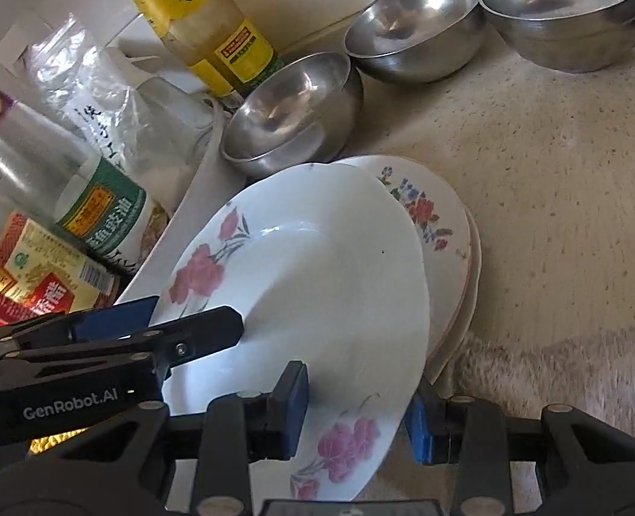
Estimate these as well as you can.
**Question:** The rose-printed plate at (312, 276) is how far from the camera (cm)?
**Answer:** 17.4 cm.

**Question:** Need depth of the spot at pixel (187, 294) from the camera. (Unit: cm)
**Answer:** 22.7 cm.

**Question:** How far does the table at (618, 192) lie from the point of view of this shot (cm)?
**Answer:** 18.6 cm.

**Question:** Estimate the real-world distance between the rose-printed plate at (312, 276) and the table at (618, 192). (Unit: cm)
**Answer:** 15.7 cm.

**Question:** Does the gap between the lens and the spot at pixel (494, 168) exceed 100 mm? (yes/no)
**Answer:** Yes.

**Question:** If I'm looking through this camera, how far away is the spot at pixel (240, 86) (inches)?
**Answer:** 14.7 in.

